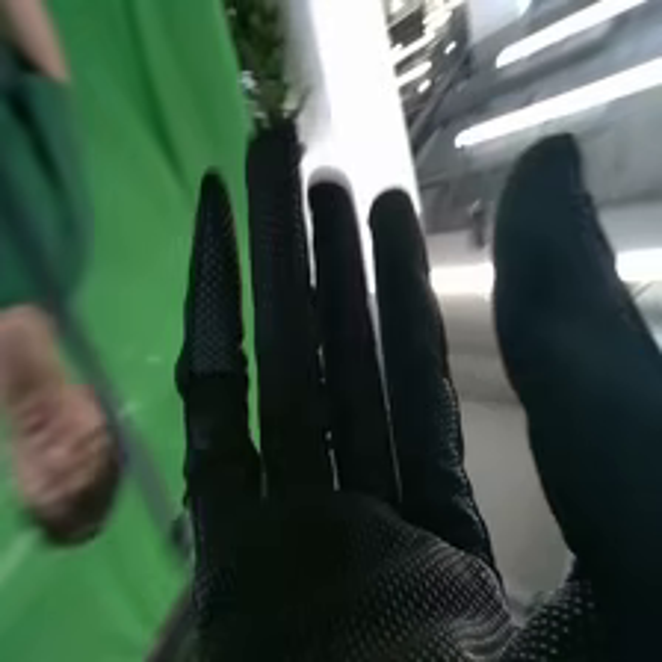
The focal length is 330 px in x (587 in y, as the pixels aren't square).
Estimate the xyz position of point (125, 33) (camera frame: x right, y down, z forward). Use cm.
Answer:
(-70.9, -56.5, 112.5)

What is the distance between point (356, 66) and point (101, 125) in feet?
6.865

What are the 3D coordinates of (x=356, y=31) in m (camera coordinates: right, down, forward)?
(0.180, -1.371, 2.720)

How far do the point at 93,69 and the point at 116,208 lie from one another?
0.252 meters

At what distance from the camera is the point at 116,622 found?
1192 millimetres

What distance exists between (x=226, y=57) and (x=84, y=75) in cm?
47.2

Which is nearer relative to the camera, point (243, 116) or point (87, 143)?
point (87, 143)

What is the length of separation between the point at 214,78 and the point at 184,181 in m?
0.257

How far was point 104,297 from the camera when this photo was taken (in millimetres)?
1112

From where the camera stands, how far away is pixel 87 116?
1061 mm

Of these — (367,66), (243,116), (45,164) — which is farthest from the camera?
(367,66)

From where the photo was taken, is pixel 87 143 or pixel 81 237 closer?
pixel 81 237

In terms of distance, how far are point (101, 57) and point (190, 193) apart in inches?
14.15

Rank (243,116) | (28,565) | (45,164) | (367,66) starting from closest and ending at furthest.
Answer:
(45,164) → (28,565) → (243,116) → (367,66)

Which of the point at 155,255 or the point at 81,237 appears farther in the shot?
the point at 155,255

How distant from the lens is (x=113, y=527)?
3.888 feet

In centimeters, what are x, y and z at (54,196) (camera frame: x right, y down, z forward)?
(-62.8, -16.7, 74.3)

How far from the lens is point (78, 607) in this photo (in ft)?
3.672

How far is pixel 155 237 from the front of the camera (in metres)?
1.216

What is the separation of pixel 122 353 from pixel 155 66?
58.2 centimetres

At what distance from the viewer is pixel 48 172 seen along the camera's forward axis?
0.733 m

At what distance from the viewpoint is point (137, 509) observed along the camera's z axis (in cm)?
123.4

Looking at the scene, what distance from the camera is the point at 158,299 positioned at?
1235 mm
